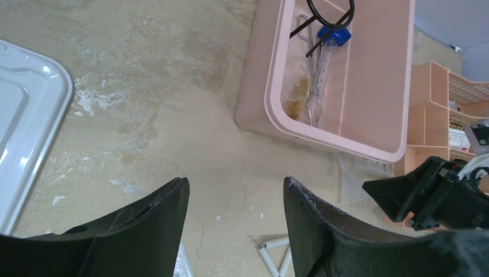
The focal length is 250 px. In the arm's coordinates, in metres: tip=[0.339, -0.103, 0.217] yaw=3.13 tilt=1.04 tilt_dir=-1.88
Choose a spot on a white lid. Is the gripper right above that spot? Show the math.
White lid: at (36, 88)
Where the gripper would land: (173, 179)
Gap right in the image ≈ -0.149 m
Gap up in the image ≈ 0.095 m
Image right, in the arm's axes = (cos(yaw), sin(yaw)) = (cos(3.13), sin(3.13)) = (-1.000, 0.012)
Image up, in the arm's axes = (-sin(yaw), cos(yaw)) = (-0.012, -1.000)
Move = gap right * image right + gap up * image up = -0.149 * (-1.000, 0.012) + 0.095 * (-0.012, -1.000) = (0.148, -0.097) m
New position = tip + move = (0.339, -0.103) + (0.148, -0.097) = (0.487, -0.200) m
Length of the move = sqrt(0.148^2 + (-0.097)^2) = 0.177 m
Lined up (within 0.02 m)? 0.177 >= 0.02, so no
